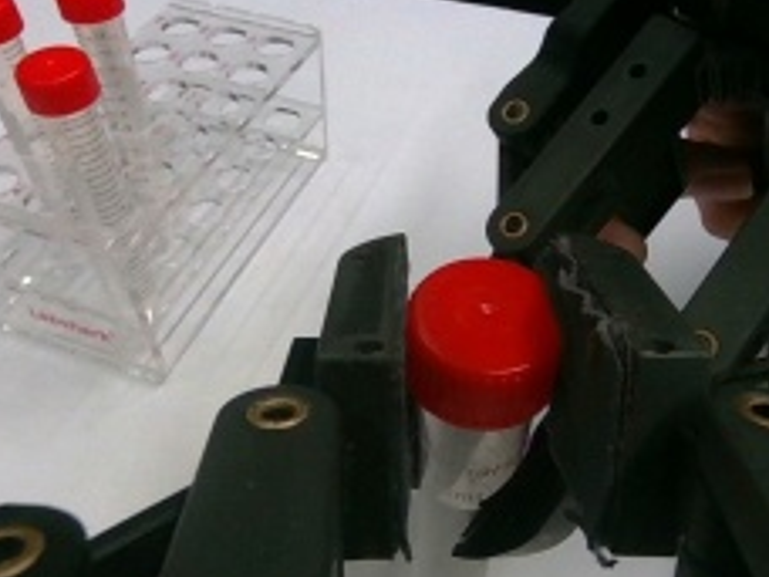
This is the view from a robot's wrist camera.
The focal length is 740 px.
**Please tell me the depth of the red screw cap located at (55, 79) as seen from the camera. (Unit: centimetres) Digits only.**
20.2

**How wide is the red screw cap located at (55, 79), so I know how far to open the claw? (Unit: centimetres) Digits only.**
2.0

